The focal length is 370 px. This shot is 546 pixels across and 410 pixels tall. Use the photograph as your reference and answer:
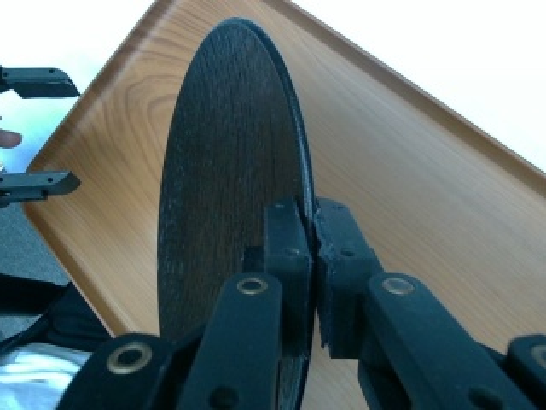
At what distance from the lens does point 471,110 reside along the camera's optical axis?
22.5cm

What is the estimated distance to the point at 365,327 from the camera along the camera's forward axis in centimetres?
7.6

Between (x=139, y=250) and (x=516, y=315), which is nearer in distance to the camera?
(x=516, y=315)

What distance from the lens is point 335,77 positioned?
0.828 feet

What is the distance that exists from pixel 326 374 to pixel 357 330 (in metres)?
0.169

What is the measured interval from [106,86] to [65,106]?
0.048 m

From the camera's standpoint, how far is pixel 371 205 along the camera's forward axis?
9.20 inches

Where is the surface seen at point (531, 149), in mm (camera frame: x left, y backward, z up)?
(-149, -213, 32)

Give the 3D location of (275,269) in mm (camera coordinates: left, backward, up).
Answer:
(-1, -78, -13)

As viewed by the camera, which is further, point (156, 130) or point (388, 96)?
point (156, 130)

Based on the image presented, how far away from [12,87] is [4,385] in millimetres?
283

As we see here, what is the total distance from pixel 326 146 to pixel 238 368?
210mm

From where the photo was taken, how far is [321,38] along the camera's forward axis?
25.7 cm

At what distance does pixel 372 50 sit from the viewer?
24.9cm

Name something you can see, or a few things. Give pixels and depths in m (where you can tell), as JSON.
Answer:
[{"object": "plate", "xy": [227, 171]}, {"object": "tray", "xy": [439, 197], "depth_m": 0.222}]

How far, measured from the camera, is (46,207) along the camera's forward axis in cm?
31.9

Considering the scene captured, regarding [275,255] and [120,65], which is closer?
[275,255]

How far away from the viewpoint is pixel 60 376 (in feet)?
1.167
